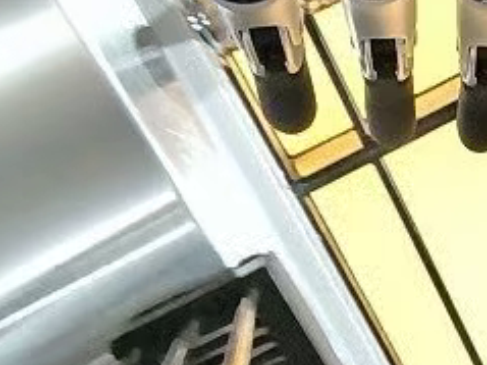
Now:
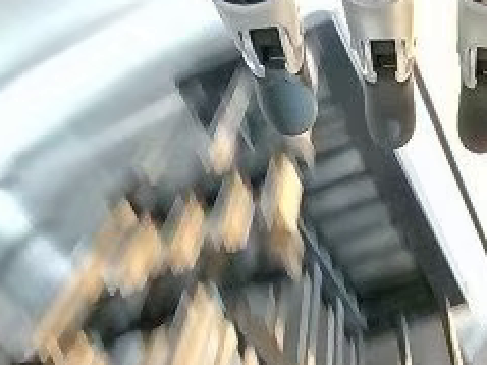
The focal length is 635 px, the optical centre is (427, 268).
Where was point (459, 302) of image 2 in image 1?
out of view
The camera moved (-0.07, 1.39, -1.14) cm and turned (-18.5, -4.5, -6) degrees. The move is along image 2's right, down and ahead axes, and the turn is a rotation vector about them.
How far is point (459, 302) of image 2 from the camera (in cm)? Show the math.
Match in image 1: out of view, so can't triangulate
Depth ~ 46.7 cm
